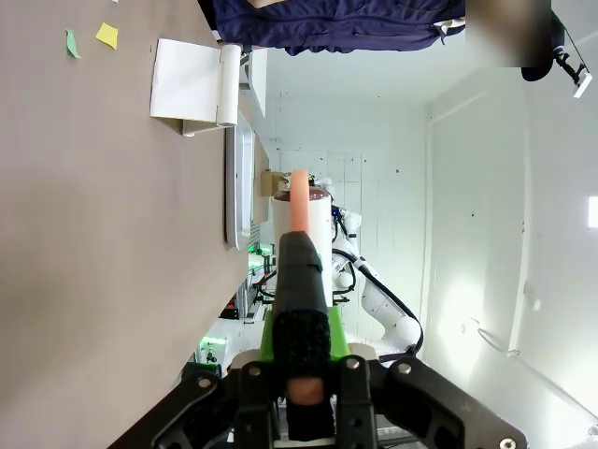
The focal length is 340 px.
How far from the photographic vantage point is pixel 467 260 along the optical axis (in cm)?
299.2

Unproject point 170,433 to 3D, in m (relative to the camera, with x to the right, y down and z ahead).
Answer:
(-0.037, 0.053, 0.078)

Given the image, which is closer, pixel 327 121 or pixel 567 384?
pixel 567 384

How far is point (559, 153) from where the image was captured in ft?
5.524

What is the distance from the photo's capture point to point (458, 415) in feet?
0.253

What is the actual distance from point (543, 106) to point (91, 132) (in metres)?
2.522

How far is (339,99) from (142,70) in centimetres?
401.4

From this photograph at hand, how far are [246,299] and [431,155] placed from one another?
2.892 m

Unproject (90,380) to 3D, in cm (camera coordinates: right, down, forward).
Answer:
(-18.1, 11.6, 22.7)

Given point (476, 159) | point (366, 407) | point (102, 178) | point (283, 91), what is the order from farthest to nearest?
point (283, 91) → point (476, 159) → point (102, 178) → point (366, 407)

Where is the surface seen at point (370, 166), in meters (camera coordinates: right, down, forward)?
(0.800, -0.923, 4.024)

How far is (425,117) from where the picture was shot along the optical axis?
12.775ft

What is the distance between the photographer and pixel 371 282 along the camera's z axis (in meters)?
1.242

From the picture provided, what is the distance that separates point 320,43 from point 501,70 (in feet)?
7.661

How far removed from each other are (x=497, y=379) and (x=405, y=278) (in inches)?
77.87

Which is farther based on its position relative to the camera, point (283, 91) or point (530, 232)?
point (283, 91)

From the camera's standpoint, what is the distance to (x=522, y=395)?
191.6 cm

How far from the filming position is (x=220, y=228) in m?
0.761

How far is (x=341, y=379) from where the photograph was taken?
0.098m

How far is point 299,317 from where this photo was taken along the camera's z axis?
0.109 meters

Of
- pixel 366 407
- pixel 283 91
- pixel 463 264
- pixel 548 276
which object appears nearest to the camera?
pixel 366 407

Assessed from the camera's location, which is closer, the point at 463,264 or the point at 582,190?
the point at 582,190

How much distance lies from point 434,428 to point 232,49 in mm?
444
